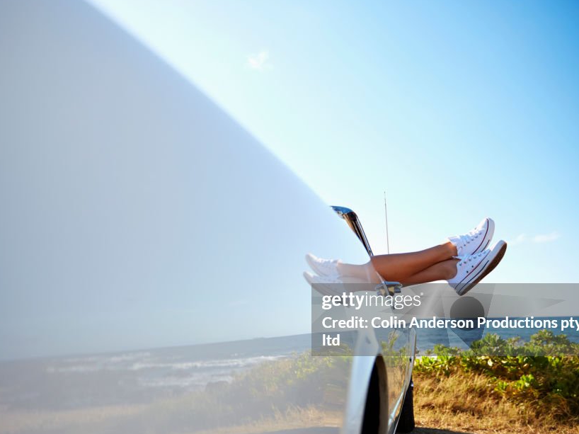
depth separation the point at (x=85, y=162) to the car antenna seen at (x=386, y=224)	165.3 centimetres
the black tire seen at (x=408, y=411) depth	298.1 centimetres
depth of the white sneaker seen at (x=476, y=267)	241.1 centimetres
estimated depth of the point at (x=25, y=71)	103.3 centimetres
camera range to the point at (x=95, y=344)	100.1 centimetres
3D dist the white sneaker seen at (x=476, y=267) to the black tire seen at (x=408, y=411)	88.3 centimetres
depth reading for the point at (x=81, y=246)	100.6 centimetres
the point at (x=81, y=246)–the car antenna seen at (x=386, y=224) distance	188.4 centimetres
